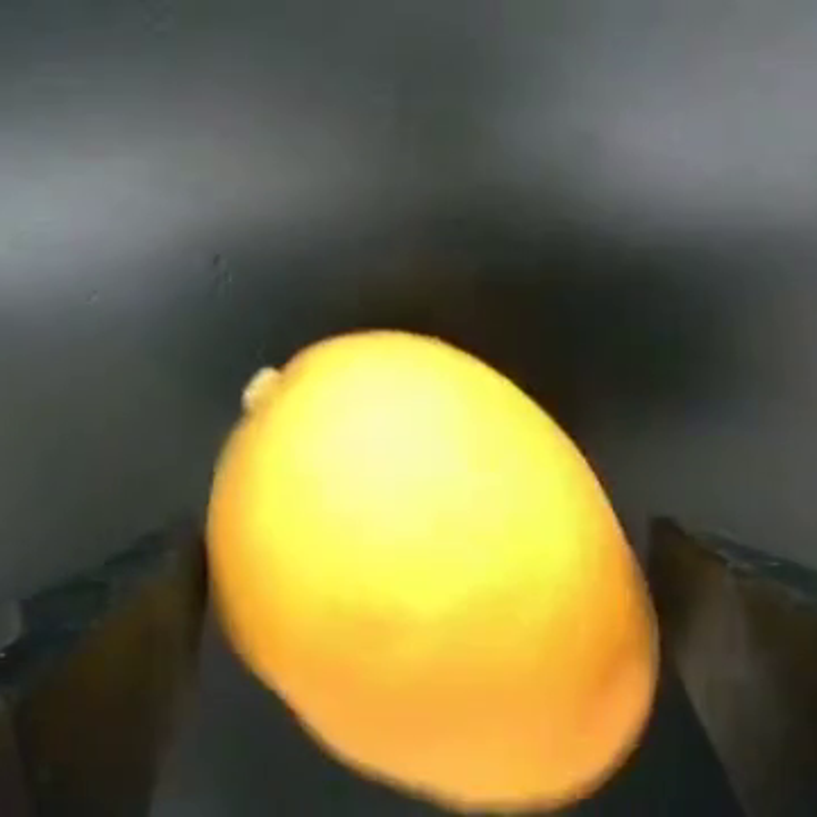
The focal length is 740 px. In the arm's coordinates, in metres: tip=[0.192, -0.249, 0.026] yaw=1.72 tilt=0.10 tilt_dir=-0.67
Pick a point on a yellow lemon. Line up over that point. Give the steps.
Yellow lemon: at (432, 597)
Spot straight below the gripper: (433, 544)
Offset right in the picture ~ -0.001 m
Offset up in the picture ~ 0.006 m (measured parallel to the ground, though from here the point appears below the landing spot)
Picture right, in the arm's axes = (cos(yaw), sin(yaw)) = (cos(1.72), sin(1.72)) = (-0.149, 0.989)
Picture up, in the arm's axes = (-sin(yaw), cos(yaw)) = (-0.989, -0.149)
Move = offset right * picture right + offset up * picture up = -0.001 * (-0.149, 0.989) + 0.006 * (-0.989, -0.149) = (-0.006, -0.002) m
Target = tip + move = (0.192, -0.249) + (-0.006, -0.002) = (0.186, -0.251) m
Distance to move = sqrt((-0.006)**2 + (-0.002)**2) = 0.006 m
Lined up before moving (within 0.02 m)? 0.006 < 0.02, so yes
